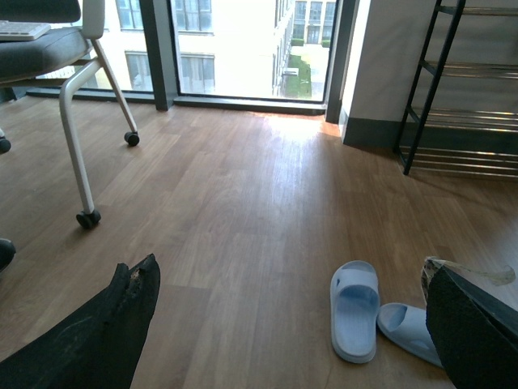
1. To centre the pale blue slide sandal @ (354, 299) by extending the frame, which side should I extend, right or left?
Right.
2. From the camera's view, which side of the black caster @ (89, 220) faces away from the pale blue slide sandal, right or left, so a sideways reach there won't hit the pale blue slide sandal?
Left.
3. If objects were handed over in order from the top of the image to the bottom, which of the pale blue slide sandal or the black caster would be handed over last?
The pale blue slide sandal.
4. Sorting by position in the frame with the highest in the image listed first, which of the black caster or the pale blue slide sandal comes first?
The black caster.
